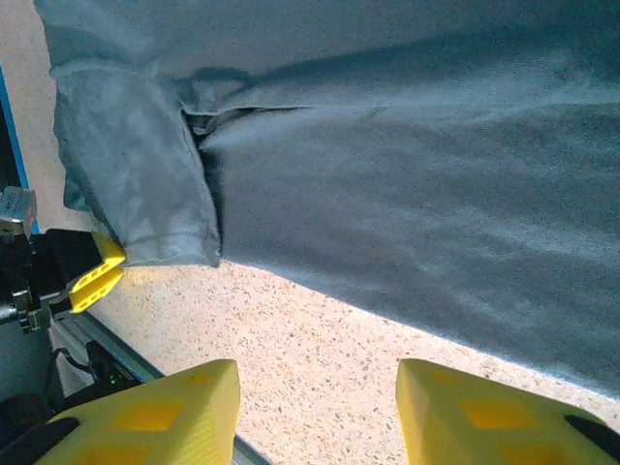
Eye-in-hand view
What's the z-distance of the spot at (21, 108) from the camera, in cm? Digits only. 48.6
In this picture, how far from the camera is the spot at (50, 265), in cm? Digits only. 32.0
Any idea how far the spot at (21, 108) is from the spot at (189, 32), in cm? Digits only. 38.5
